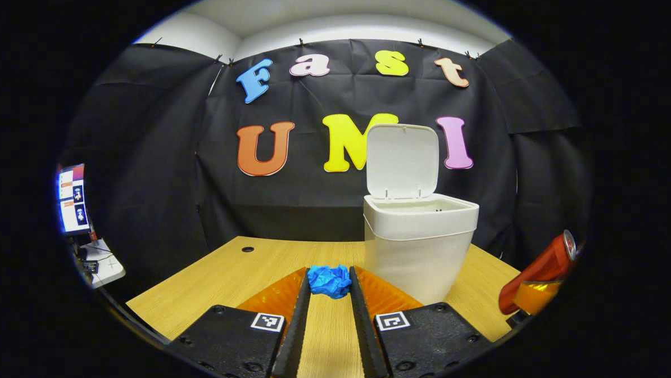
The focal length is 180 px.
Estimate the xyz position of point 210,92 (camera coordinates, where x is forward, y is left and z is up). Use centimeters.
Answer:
(70.7, 72.1, 65.3)

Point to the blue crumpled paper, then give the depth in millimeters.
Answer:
(330,280), 124 millimeters

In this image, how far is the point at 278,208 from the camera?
2.300 feet

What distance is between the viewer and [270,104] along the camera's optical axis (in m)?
0.754

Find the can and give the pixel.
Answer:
(543, 266)

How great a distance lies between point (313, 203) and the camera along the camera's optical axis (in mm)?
686

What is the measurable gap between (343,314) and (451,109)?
3.314 feet

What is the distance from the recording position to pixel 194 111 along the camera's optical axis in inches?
25.47

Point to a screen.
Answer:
(73, 199)

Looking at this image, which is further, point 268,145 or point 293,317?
point 268,145

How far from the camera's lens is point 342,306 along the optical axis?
0.292 metres

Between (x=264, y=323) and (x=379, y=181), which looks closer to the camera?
(x=264, y=323)

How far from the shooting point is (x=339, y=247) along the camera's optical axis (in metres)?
0.610

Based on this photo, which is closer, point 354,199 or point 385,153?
point 385,153

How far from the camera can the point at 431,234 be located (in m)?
0.197

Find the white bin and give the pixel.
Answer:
[419, 241]

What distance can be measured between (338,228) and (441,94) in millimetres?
923

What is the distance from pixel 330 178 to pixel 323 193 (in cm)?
7.2

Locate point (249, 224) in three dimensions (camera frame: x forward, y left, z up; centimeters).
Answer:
(72.5, 38.3, -17.5)

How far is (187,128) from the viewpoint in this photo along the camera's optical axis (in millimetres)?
630

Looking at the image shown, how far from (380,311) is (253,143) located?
84.2 cm

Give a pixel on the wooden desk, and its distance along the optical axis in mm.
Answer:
[227,274], 371 mm
